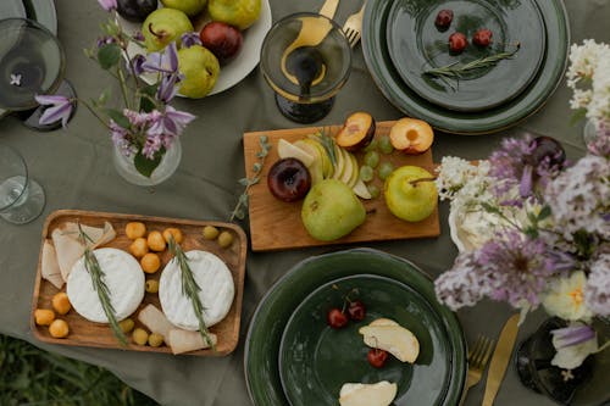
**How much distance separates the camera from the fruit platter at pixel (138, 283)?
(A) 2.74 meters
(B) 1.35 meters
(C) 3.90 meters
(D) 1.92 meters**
(B) 1.35 meters

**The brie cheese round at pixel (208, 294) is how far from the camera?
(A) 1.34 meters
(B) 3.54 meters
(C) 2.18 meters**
(A) 1.34 meters

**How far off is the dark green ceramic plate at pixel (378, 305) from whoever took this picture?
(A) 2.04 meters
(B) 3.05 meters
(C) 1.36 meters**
(C) 1.36 meters

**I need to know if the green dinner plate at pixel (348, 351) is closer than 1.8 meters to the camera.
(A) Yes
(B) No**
(A) Yes

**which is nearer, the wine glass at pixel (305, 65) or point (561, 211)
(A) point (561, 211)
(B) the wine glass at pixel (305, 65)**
(A) point (561, 211)

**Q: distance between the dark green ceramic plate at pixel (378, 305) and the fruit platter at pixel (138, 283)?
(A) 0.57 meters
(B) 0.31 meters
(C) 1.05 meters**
(B) 0.31 meters

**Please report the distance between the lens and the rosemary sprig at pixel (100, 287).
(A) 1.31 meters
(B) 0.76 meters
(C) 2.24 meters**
(A) 1.31 meters

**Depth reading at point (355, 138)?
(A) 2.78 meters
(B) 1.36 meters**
(B) 1.36 meters

